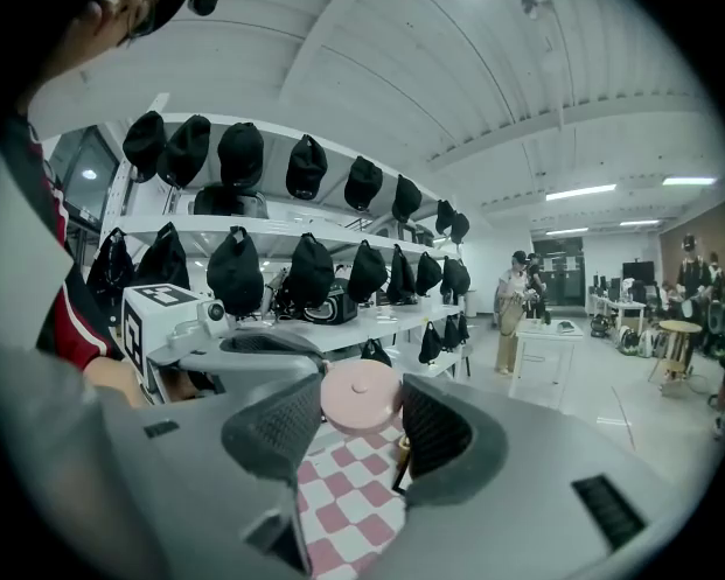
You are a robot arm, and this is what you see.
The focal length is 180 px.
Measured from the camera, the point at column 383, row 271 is 0.65 metres away.
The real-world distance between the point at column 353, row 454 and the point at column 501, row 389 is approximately 1.97 metres.
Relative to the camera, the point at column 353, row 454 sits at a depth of 0.46 metres.
